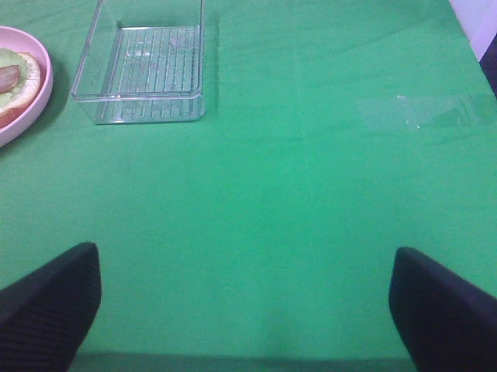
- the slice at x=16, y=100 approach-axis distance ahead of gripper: 12.9in
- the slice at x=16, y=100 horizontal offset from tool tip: left: 9.6in
